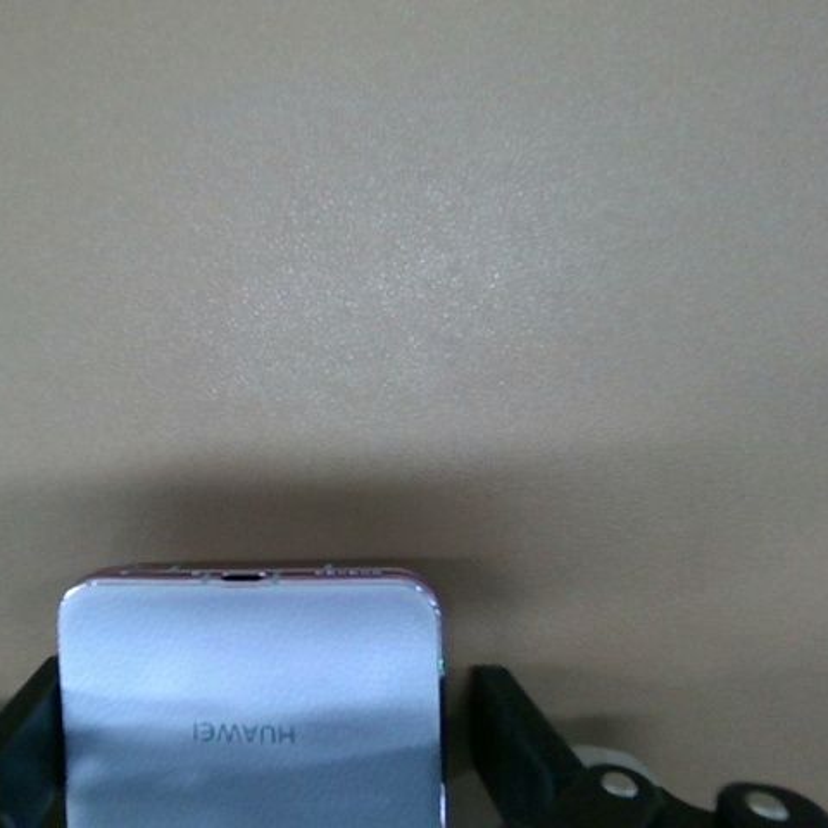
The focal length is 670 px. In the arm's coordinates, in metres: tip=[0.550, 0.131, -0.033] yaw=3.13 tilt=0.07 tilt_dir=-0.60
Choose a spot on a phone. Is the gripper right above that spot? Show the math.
Phone: pixel (249, 690)
Going straight down, the gripper lands at: (280, 674)
Error right in the picture ~ -0.001 m
Error up in the picture ~ 0.014 m (as if seen from straight overhead; perspective puts the point's pixel below the landing spot)
Picture right, in the arm's axes = (cos(yaw), sin(yaw)) = (cos(3.13), sin(3.13)) = (-1.000, 0.012)
Picture up, in the arm's axes = (-sin(yaw), cos(yaw)) = (-0.012, -1.000)
Move = error right * picture right + error up * picture up = -0.001 * (-1.000, 0.012) + 0.014 * (-0.012, -1.000) = (0.001, -0.014) m
New position = tip + move = (0.550, 0.131) + (0.001, -0.014) = (0.551, 0.117) m
Distance to move = sqrt(0.001**2 + (-0.014)**2) = 0.014 m
Lined up (within 0.02 m)? 0.014 < 0.02, so yes
